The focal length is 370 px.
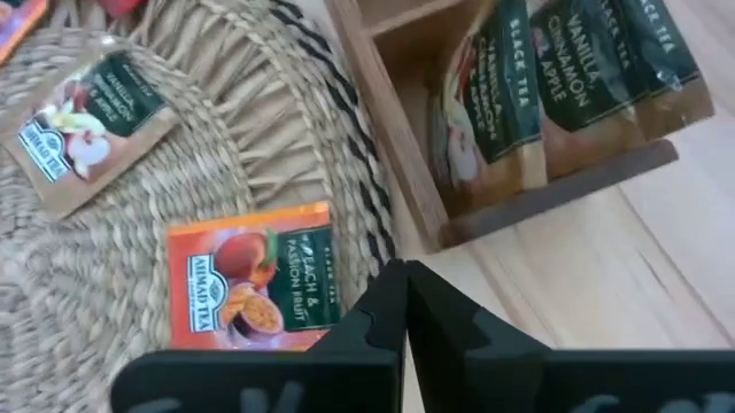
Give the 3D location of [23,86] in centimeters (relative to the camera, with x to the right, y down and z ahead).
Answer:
(-18.0, -6.4, 19.3)

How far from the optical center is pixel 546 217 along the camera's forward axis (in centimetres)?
16.4

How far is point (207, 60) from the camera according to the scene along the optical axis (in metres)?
0.186

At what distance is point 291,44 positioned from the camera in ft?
0.599

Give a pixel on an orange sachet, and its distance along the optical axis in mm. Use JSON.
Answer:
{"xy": [253, 288], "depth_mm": 161}

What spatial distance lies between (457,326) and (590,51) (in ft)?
0.313

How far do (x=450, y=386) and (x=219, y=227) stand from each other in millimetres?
132

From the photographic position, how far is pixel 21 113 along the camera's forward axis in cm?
18.8

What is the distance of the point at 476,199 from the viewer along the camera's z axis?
0.120 metres

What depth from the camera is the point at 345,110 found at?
17.4cm

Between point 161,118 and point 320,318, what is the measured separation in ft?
0.404

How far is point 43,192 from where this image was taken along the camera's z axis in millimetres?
180

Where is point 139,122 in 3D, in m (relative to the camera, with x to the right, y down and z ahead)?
(-0.111, -0.042, 0.180)

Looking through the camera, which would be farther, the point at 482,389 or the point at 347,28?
the point at 347,28

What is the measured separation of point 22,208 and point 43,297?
1.82 inches

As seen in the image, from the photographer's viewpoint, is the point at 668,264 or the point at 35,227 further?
the point at 35,227

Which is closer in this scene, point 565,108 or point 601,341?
point 565,108

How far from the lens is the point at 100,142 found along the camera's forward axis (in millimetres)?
179
